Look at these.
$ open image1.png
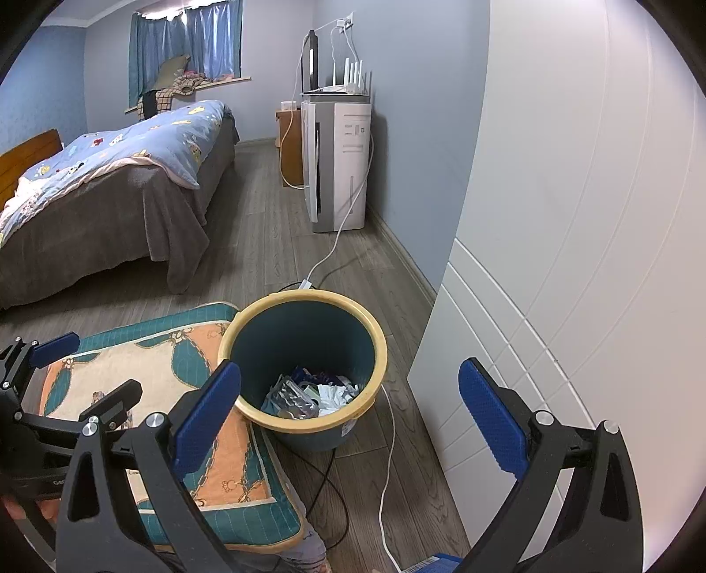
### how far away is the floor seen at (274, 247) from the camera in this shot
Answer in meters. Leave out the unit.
1.078

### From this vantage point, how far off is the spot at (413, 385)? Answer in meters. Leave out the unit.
0.594

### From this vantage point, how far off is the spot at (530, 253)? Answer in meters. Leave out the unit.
0.238

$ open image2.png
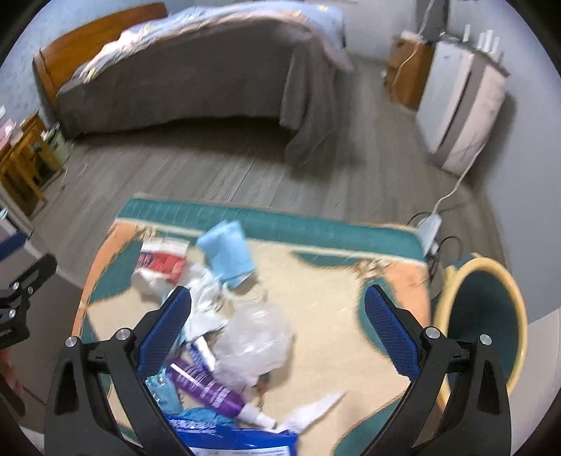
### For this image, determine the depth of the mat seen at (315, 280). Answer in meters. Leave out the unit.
0.253

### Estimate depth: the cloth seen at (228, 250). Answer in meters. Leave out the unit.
0.244

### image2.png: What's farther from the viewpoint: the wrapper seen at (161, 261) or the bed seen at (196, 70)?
bed

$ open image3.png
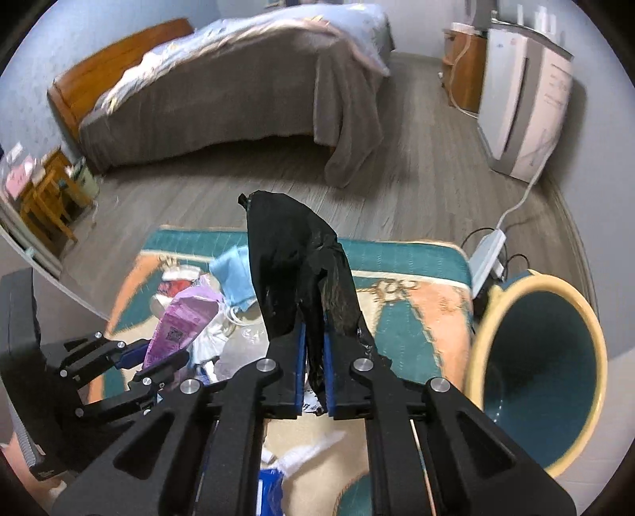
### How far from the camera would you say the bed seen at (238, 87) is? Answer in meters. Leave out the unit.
0.586

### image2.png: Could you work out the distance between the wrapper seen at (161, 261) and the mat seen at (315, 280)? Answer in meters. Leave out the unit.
0.193

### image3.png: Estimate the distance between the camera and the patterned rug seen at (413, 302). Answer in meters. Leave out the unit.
0.249

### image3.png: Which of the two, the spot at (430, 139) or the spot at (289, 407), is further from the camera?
spot at (430, 139)

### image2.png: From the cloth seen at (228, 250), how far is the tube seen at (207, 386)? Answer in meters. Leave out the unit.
0.154

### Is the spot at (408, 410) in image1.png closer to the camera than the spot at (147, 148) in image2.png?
Yes

